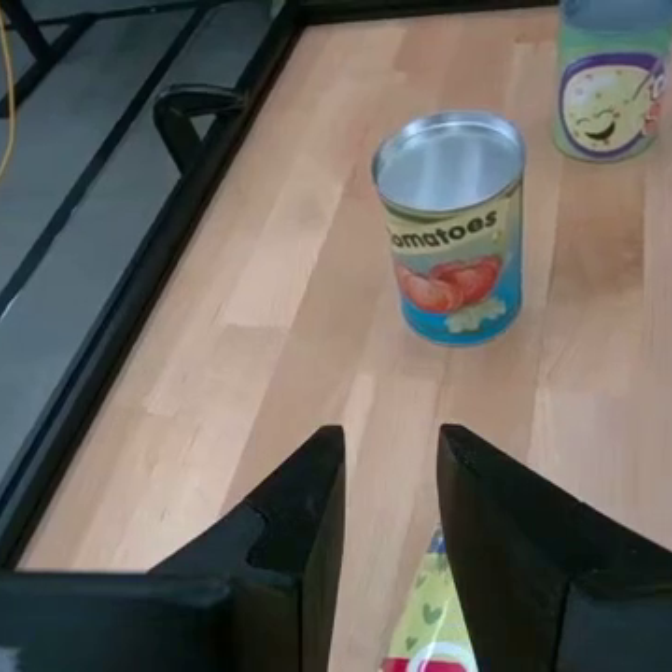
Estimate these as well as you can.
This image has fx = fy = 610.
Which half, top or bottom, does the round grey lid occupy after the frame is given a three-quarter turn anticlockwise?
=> Bottom.
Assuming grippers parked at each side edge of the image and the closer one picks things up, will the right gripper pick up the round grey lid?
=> Yes.
